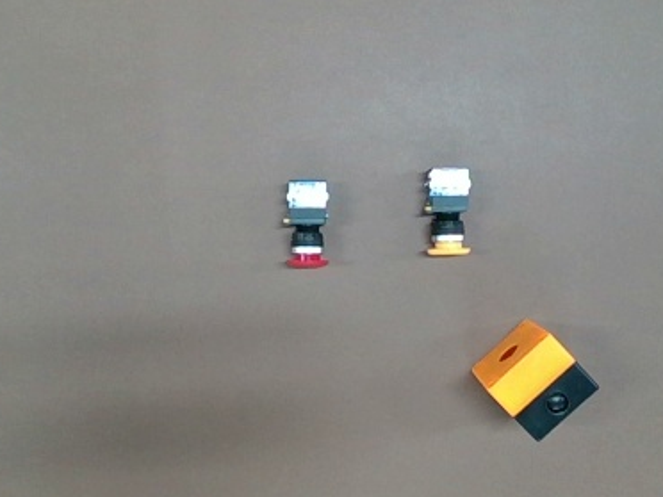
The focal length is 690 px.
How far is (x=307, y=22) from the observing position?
0.628 metres

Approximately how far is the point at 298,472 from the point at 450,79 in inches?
15.68

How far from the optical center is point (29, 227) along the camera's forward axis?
0.644 metres

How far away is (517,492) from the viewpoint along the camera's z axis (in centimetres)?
66.5

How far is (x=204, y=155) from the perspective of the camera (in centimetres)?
63.9

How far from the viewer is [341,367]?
655 millimetres

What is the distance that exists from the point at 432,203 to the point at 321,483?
0.291 m

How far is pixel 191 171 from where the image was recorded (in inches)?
25.18

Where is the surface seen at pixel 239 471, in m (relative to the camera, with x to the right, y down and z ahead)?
(-0.090, 0.219, 0.664)

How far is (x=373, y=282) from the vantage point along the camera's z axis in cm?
64.8

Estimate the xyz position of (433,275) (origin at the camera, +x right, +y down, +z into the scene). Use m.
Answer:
(0.095, 0.026, 0.647)

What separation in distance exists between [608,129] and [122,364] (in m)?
0.504

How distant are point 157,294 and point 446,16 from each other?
0.367m

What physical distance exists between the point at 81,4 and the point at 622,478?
0.677m

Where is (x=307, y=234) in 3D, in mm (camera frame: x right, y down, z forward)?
(-22, -12, 620)

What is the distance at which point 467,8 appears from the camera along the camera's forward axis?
2.057 ft

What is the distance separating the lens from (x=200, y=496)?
666mm

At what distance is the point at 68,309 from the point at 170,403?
13.2 centimetres
